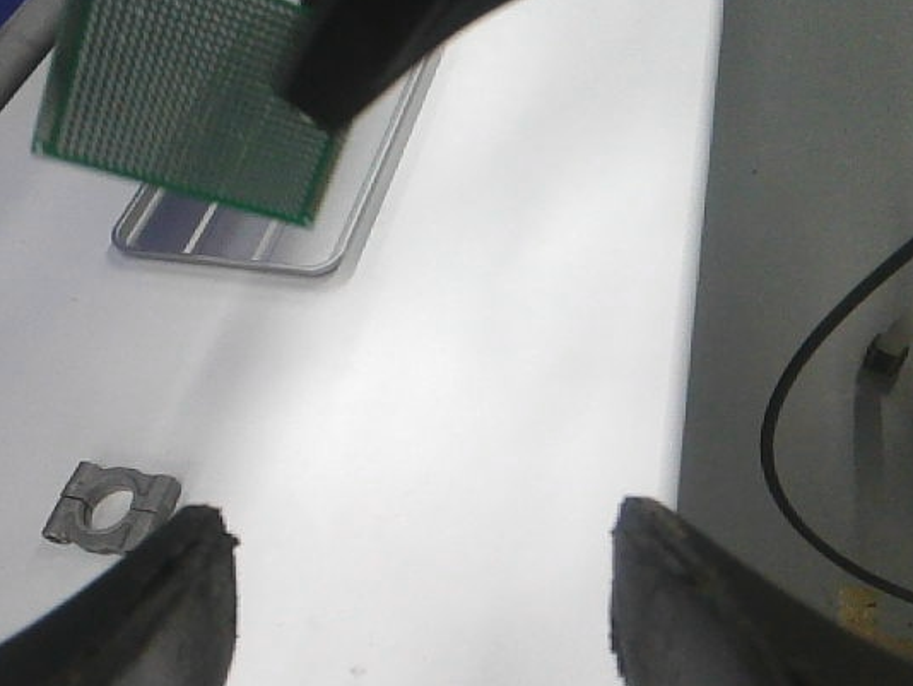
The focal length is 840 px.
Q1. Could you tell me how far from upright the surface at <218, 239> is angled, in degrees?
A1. 89 deg

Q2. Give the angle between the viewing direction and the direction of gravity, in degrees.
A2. 38 deg

